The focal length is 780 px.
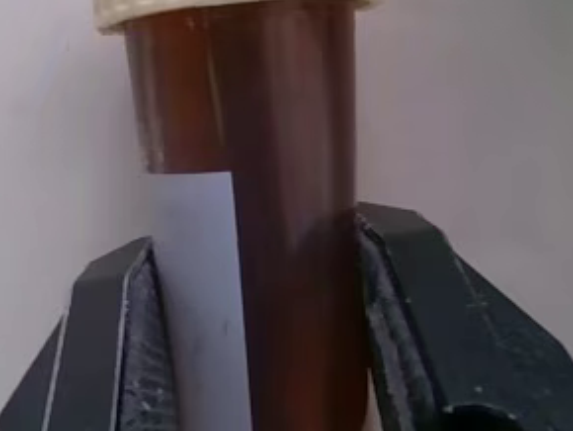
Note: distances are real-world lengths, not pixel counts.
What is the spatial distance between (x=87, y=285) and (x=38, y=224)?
0.023 metres

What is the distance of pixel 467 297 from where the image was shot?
7.6 cm

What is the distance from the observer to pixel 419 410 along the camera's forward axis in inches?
2.72

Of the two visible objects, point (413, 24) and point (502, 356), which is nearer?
point (502, 356)

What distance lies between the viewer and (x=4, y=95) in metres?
0.099

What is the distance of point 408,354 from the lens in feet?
0.241

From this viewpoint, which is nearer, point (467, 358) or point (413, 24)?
point (467, 358)

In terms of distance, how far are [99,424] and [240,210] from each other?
0.027 metres

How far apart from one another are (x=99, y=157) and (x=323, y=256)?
34mm

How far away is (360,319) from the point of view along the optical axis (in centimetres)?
9.0

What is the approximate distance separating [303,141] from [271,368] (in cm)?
2.5

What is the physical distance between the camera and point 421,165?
10.0cm

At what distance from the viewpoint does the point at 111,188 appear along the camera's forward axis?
10.0 cm

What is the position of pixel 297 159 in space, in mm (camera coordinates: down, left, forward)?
(-6, -1, 83)

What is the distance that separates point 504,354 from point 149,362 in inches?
1.40

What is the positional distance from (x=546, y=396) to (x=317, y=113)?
0.116 ft

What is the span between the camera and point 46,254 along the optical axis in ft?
0.333

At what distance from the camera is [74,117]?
0.099 metres

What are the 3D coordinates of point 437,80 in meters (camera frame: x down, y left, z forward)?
(-0.017, -0.019, 0.099)

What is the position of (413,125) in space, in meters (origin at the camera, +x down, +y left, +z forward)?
(-0.011, -0.016, 0.100)
